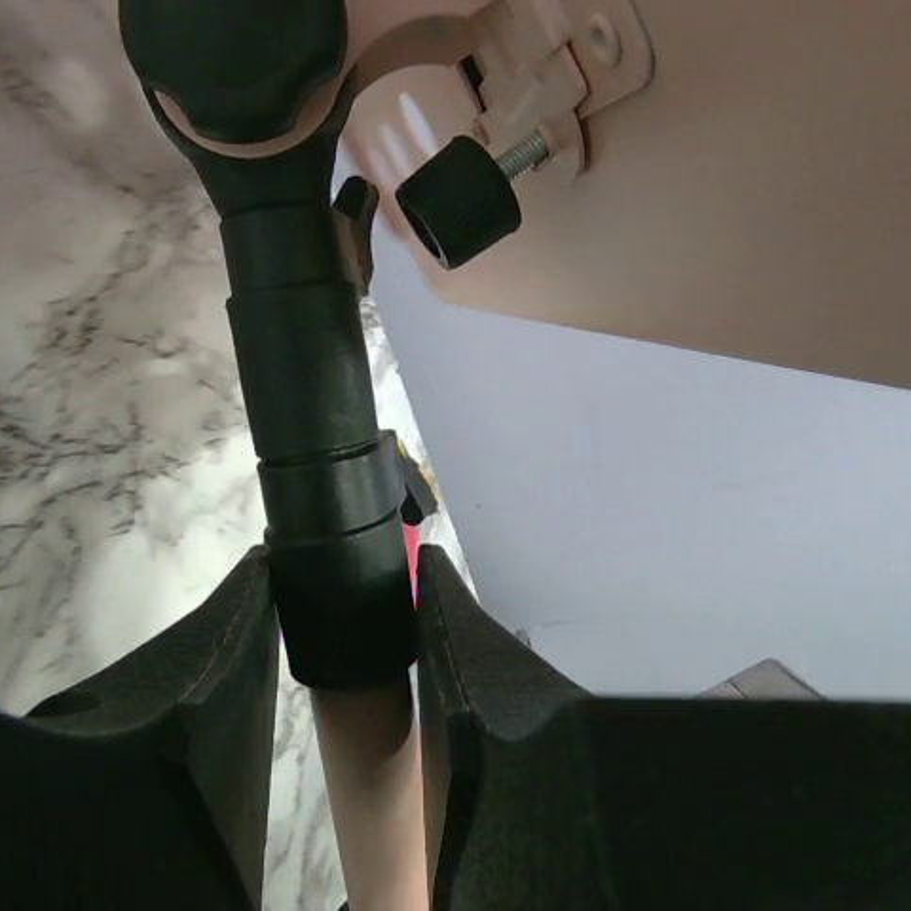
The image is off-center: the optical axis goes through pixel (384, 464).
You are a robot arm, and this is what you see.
Q: I'm trying to figure out where the pale pink tube is compared to the tips of the gripper fingers. Can you give me x, y, z in centimetres? The axes follow the camera: x right, y down, z forward.
A: (0.4, 2.9, -1.5)
Q: Relative to the gripper's fingertips, what are the x, y and z of the black knob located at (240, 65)? Camera axes x right, y down, z forward; units centimetres.
A: (-1.3, -7.3, -4.8)
